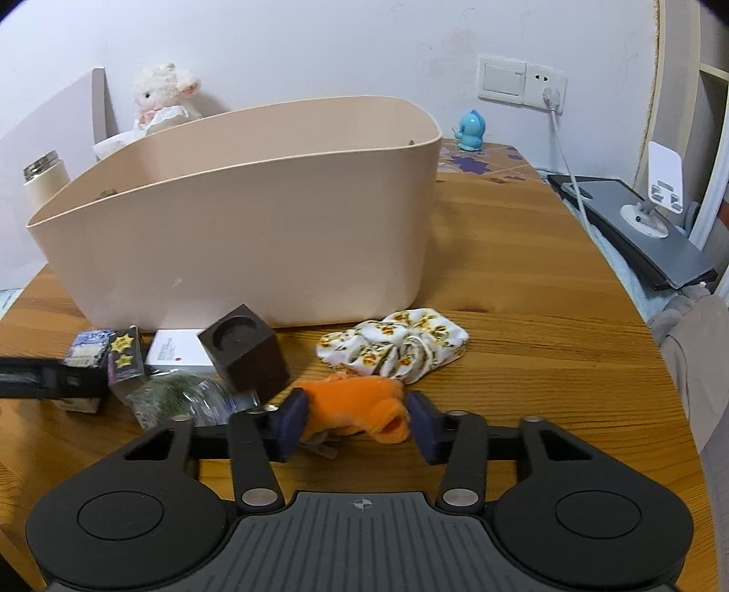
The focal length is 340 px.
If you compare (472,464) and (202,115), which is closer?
(472,464)

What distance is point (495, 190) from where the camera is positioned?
0.376 meters

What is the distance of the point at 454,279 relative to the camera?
0.252m

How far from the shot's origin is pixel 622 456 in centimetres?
13.8

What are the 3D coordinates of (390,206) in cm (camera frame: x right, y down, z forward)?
(1.3, -5.4, 15.4)

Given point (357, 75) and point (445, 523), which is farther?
point (357, 75)

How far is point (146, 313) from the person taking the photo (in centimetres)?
19.7

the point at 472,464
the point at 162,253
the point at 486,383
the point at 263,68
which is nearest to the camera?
the point at 472,464

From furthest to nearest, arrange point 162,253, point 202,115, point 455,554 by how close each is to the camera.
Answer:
1. point 202,115
2. point 162,253
3. point 455,554

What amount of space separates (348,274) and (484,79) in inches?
20.94

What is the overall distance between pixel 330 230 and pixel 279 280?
0.043m

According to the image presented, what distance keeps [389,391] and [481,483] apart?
7.5 cm

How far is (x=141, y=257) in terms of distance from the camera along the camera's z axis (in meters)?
0.161

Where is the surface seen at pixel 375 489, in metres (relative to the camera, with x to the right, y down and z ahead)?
(0.006, 0.079, 0.144)

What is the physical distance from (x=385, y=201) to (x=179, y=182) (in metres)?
0.098

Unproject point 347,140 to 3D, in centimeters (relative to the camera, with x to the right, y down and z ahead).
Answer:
(-1.6, -17.3, 29.7)

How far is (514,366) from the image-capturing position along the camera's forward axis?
0.191 metres

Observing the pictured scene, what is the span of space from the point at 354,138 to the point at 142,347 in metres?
0.261

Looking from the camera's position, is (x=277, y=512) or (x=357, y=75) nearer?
(x=277, y=512)

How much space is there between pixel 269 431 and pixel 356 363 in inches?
3.00

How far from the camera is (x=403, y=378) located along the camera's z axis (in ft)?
0.574

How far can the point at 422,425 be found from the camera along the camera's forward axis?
0.103 metres

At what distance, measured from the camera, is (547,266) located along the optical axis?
263 mm
